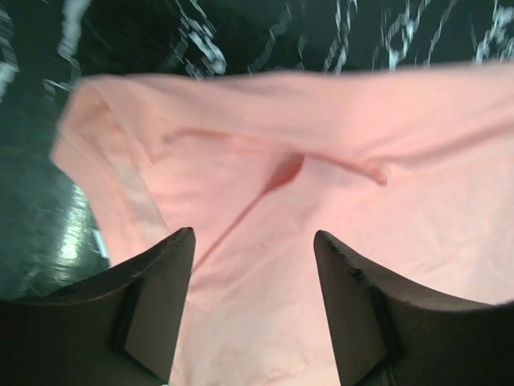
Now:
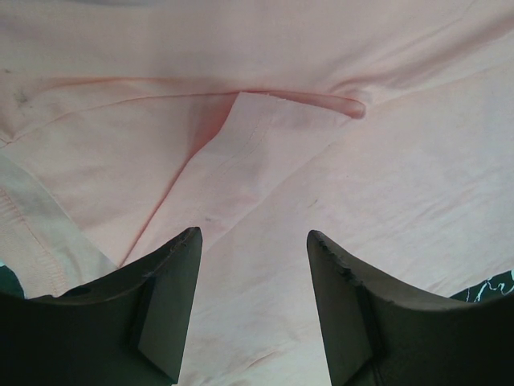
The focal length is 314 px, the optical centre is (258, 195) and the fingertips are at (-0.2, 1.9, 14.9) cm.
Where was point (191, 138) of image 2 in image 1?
[266, 182]
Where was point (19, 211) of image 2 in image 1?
[133, 217]
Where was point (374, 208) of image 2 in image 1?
[383, 256]
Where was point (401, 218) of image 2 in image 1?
[402, 267]
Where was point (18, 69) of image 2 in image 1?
[170, 119]
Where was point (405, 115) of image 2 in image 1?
[413, 188]
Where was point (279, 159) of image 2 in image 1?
[323, 207]
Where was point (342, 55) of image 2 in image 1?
[376, 140]
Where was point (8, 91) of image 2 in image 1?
[159, 132]
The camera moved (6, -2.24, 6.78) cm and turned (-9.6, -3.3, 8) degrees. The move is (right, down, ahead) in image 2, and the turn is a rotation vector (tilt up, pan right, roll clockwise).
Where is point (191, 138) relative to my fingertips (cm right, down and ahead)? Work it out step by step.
Same point in image 1: (266, 182)
Lens distortion: small
With the camera's turn undone = (266, 182) rotated by (9.6, 3.3, -8) degrees = (279, 126)
Parallax in x = 279 − 191 = 88 px
Pixels from centre = 279 − 258 = 21 px
Depth = (focal length × move right − pixels from centre × move ahead) / parallax = (314 × 6 − 21 × 6.78) / 88 = (1884 − 142.38) / 88 = 1741.62 / 88 = 19.8 cm
Right of the camera = (x − centre x) × depth / focal length = (191 − 258) × 19.8 / 314 = -4.2 cm
Down from the camera = (y − centre y) × depth / focal length = (138 − 195) × 19.8 / 314 = -3.6 cm
From the fingertips = (right, down, depth) − fingertips = (-4.2, -3.6, 19.8) − (-0.2, 1.9, 14.9) = (-4.0, -5.5, 4.9) cm
Would the fingertips close on that exact spot? no
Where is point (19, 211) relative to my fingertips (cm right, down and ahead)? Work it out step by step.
Same point in image 1: (133, 217)
Lens distortion: small
With the camera's turn undone = (133, 217) rotated by (9.6, 3.3, -8) degrees = (154, 180)
Parallax in x = 154 − 19 = 135 px
Pixels from centre = 154 − 258 = -104 px
Depth = (focal length × move right − pixels from centre × move ahead) / parallax = (314 × 6 − (-104) × 6.78) / 135 = (1884 − (-705.12)) / 135 = 2589.12 / 135 = 19.2 cm
Right of the camera ≈ -14.8 cm
Down from the camera ≈ 1.0 cm
From the fingertips = (right, down, depth) − fingertips = (-14.8, 1.0, 19.2) − (-0.2, 1.9, 14.9) = (-14.6, -0.9, 4.3) cm
Would the fingertips close on that exact spot? no
